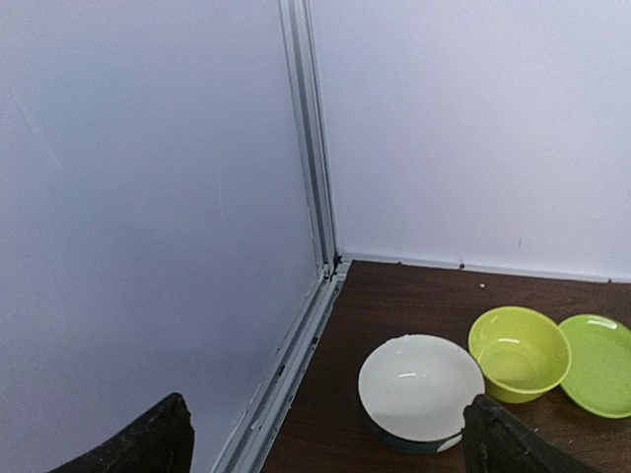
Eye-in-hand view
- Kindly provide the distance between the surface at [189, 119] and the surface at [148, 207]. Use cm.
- 8.2 cm.
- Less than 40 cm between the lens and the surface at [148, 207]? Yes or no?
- Yes.
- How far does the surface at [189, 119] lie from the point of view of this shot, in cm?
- 24.2 cm.
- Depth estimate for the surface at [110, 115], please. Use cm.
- 16.9 cm.
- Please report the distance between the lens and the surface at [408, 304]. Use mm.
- 429 mm.
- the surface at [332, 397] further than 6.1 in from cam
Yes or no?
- Yes.
